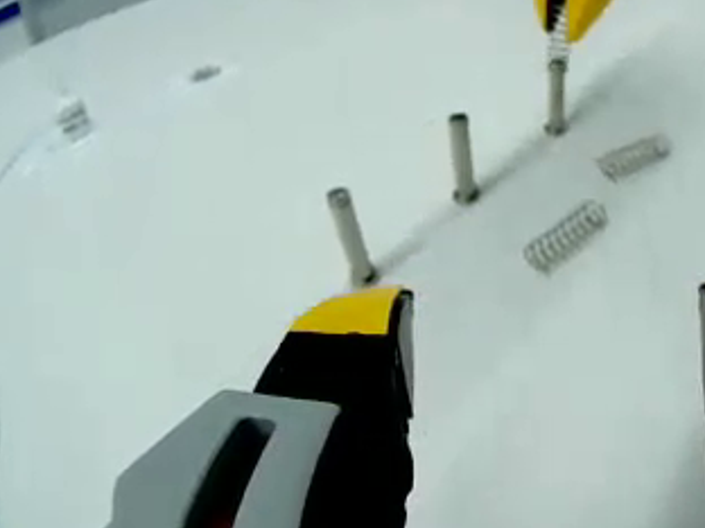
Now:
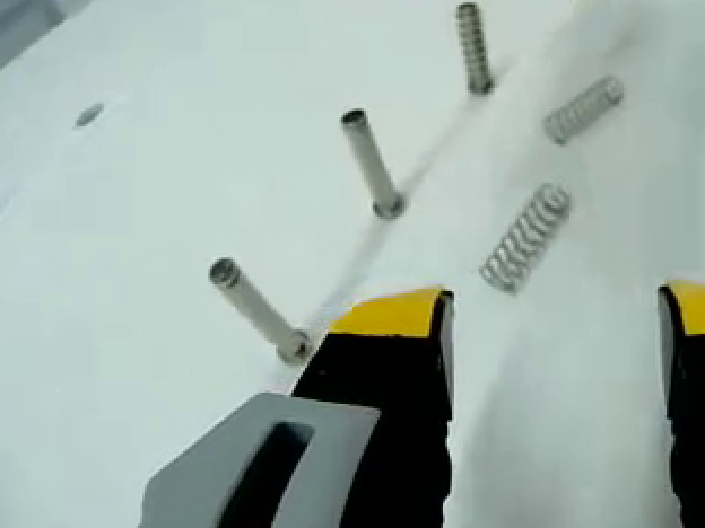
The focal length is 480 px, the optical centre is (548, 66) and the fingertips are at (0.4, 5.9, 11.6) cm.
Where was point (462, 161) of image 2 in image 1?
[530, 175]
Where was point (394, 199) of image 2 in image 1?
[472, 191]
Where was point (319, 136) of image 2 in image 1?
[409, 131]
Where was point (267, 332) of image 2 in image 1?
[352, 254]
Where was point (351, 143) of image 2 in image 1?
[450, 137]
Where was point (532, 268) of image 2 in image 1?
[567, 260]
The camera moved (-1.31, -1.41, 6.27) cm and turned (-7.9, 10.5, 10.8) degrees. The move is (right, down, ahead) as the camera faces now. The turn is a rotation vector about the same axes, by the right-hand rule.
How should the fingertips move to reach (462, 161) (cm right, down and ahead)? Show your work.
Match in image 1: (530, 175)
Lens distortion: small
With the camera's turn undone = (530, 175) rotated by (7.9, -10.5, -10.8) degrees = (457, 119)
Parallax in y = 119 - 161 = -42 px
Pixels from centre = 119 - 66 = 53 px
Depth = (focal length × move down - pixels from centre × move ahead) / parallax = (480 × (-1.41) - 53 × 6.27) / (-42) = (-676.8 - 332.31) / (-42) = -1009.11 / (-42) = 24.0 cm
Right of the camera ≈ -4.4 cm
Down from the camera ≈ 4.9 cm
Offset = (right, down, depth) - fingertips = (-4.4, 4.9, 24.0) - (0.4, 5.9, 11.6) = (-4.8, -1.0, 12.4) cm
Between the fingers? no
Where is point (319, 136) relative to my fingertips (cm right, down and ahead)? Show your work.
Match in image 1: (409, 131)
Lens distortion: large, but it has little effect on this depth
With the camera's turn undone = (409, 131) rotated by (7.9, -10.5, -10.8) degrees = (320, 102)
Parallax in y = 102 - 136 = -34 px
Pixels from centre = 102 - 66 = 36 px
Depth = (focal length × move down - pixels from centre × move ahead) / parallax = (480 × (-1.41) - 36 × 6.27) / (-34) = (-676.8 - 225.72) / (-34) = -902.52 / (-34) = 26.5 cm
Right of the camera ≈ -13.8 cm
Down from the camera ≈ 4.3 cm
Offset = (right, down, depth) - fingertips = (-13.8, 4.3, 26.5) - (0.4, 5.9, 11.6) = (-14.2, -1.6, 14.9) cm
Between the fingers? no
